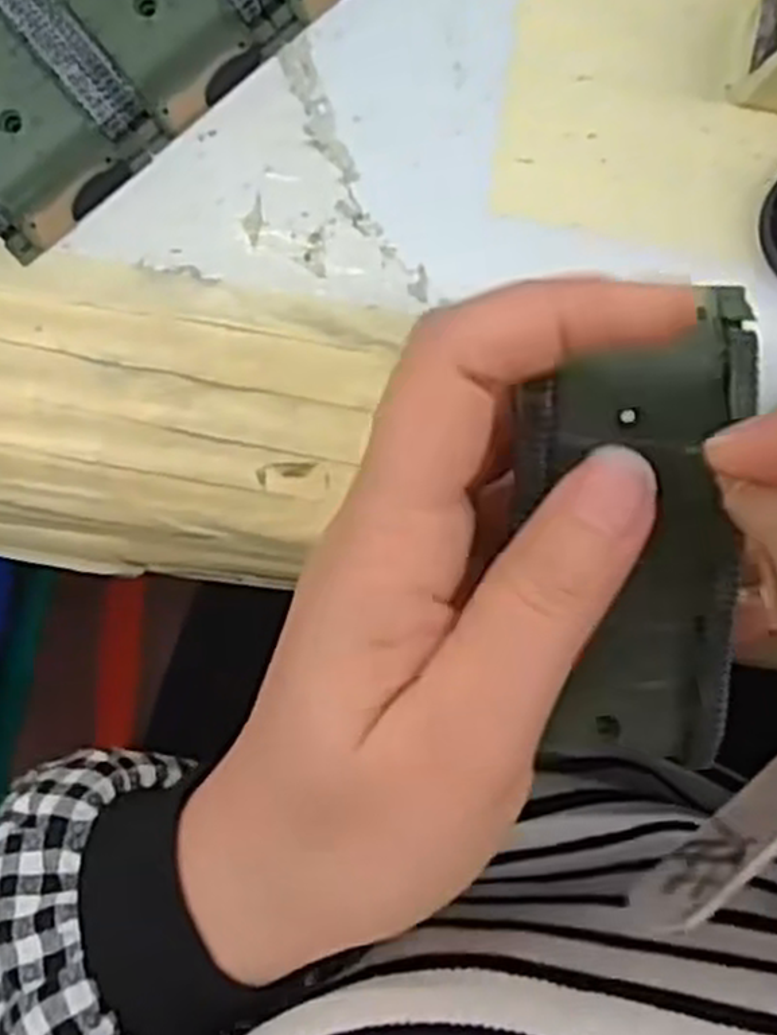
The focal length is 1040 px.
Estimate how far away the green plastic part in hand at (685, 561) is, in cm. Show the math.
Edge pixels: (719, 286), (688, 770)
Physical size ≈ 9.6 cm
Size in pixels = √((719 - 688)² + (770 - 286)²) = 485 px
Distance = focal length × physical size / size in pixels = 1040 × 9.6 / 485 = 20.6 cm
